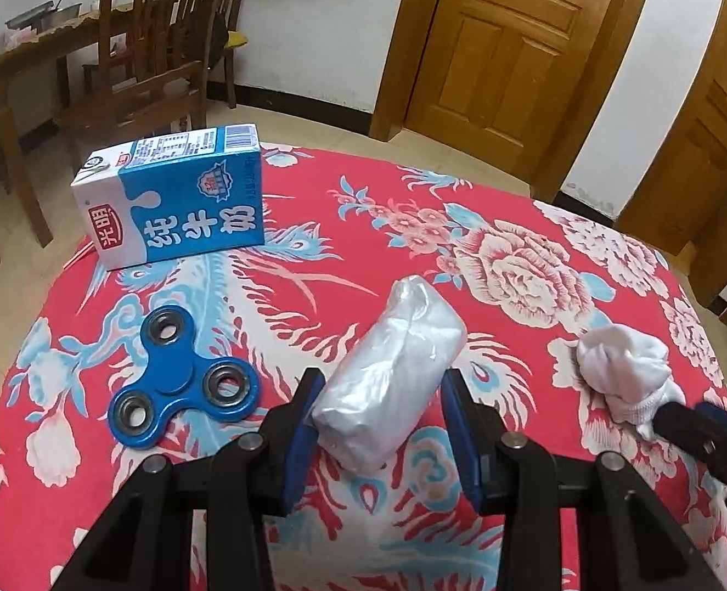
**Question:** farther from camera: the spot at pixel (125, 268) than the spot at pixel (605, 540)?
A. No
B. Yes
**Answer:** B. Yes

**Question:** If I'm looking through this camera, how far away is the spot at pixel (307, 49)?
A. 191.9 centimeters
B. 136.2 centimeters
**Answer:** B. 136.2 centimeters

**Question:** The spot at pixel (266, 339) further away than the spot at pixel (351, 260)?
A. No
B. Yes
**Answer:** A. No

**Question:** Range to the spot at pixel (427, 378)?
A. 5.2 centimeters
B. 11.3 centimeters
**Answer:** B. 11.3 centimeters

